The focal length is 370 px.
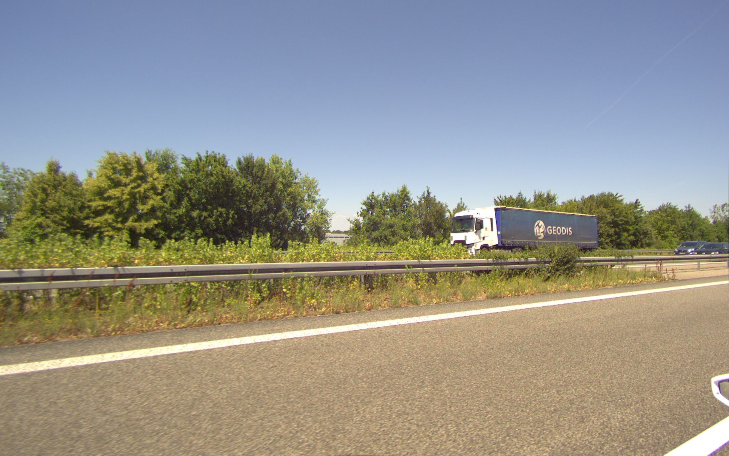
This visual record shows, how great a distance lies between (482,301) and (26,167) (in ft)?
110

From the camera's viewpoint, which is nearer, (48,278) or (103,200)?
(48,278)

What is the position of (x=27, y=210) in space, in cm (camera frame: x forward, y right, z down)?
(2389, -2169, -126)

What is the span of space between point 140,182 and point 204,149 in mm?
4858

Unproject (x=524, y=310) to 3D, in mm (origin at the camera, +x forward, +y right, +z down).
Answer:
(7092, 2977, 1455)

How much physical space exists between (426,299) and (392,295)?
2.92 feet

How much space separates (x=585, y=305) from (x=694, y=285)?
20.2 ft

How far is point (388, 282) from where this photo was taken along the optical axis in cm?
872

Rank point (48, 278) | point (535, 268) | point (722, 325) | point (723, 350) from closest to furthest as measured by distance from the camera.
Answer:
point (723, 350), point (48, 278), point (722, 325), point (535, 268)

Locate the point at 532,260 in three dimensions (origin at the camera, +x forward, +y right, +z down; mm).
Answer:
(11832, 5222, 912)

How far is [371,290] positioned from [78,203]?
25.2m

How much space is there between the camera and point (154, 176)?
27375 millimetres

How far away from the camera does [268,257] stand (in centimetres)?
760

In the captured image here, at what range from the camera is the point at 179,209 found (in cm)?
2658

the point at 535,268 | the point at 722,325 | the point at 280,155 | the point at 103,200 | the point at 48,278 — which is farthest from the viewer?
the point at 280,155

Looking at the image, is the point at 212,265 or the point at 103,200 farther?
the point at 103,200

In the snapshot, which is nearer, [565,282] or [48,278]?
[48,278]

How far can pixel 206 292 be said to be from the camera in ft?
23.1

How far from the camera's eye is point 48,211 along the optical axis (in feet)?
81.2

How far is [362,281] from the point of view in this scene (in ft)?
29.1

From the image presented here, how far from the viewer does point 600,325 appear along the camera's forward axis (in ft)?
19.9

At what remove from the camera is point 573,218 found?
34209 millimetres

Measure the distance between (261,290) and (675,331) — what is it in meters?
7.19
